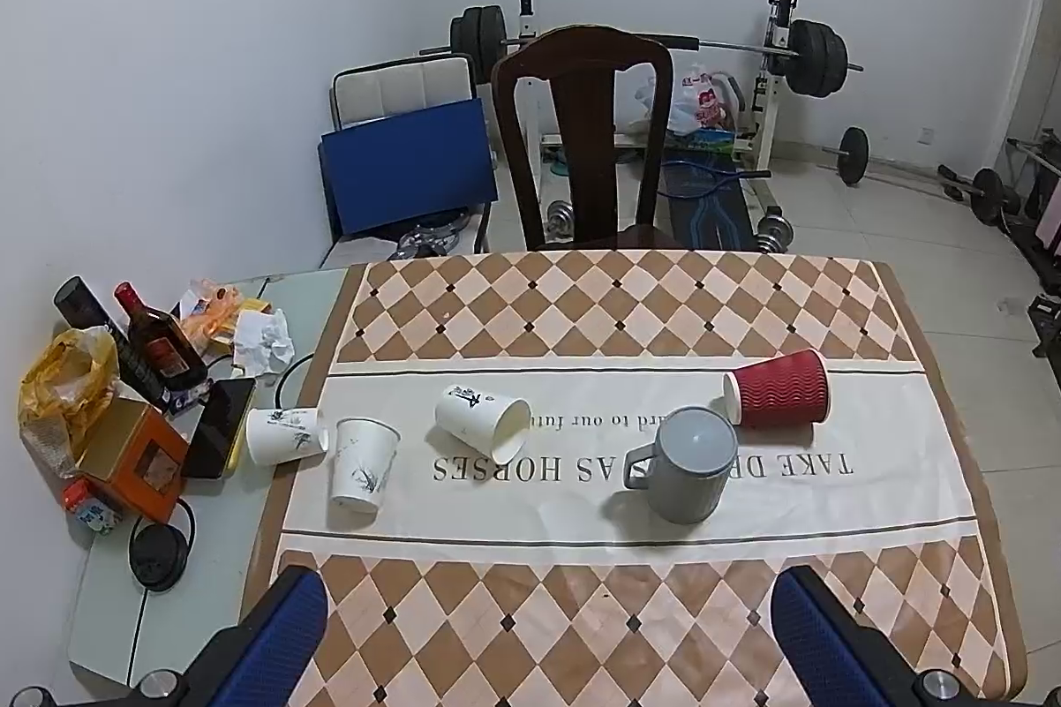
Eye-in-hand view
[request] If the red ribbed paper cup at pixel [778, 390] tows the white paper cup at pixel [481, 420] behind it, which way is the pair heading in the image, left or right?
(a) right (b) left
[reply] a
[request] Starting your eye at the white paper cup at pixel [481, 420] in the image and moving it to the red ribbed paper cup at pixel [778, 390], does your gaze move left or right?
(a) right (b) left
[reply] a
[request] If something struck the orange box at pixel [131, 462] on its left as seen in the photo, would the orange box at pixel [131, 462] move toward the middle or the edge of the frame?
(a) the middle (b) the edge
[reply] a
